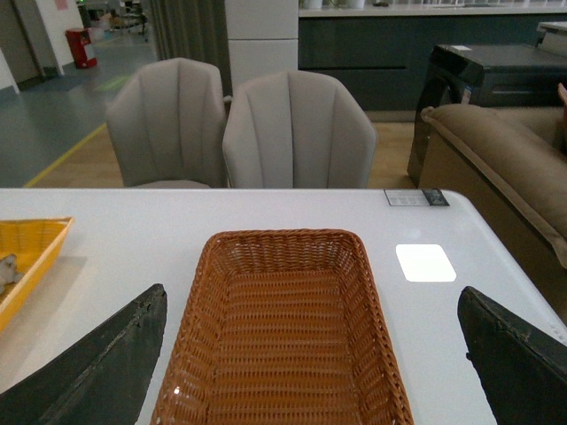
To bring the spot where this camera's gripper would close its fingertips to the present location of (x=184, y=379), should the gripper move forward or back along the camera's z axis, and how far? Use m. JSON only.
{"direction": "forward", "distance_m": 0.277}

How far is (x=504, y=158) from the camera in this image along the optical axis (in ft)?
3.588

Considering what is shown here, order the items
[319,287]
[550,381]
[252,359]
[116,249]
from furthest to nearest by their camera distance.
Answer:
[116,249] > [319,287] > [252,359] > [550,381]

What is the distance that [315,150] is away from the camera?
110.5 cm

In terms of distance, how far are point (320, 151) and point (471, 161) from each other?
550mm

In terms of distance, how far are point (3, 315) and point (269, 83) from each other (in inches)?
33.49

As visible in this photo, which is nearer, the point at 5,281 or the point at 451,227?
the point at 5,281

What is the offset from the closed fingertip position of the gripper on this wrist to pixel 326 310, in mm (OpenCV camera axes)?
(54, 112, 406)

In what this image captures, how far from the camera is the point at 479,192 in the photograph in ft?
3.964

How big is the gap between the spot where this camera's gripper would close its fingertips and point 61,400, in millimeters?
62

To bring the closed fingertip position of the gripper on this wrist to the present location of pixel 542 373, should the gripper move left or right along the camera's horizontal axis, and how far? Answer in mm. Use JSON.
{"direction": "right", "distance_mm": 45}

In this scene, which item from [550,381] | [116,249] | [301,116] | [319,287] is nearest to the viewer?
[550,381]

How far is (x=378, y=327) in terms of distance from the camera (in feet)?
1.370

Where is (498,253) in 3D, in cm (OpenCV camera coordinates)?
(40.3, 7.0, 65.6)

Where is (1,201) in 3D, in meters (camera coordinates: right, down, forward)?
(-0.643, -0.035, 0.796)

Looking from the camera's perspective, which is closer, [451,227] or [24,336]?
[24,336]

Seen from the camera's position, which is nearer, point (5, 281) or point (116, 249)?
point (5, 281)

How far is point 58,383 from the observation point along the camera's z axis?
6.3 cm

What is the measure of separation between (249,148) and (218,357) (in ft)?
2.336

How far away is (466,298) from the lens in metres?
0.096

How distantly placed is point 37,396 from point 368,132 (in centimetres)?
105.4

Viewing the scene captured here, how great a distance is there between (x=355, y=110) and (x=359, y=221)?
0.452m

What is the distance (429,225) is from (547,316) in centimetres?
26.1

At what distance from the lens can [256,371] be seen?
0.425 meters

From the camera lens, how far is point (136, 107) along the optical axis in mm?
1260

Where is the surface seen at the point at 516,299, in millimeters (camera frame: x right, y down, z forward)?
(369, 132, 556)

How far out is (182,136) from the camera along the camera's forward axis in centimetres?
131.3
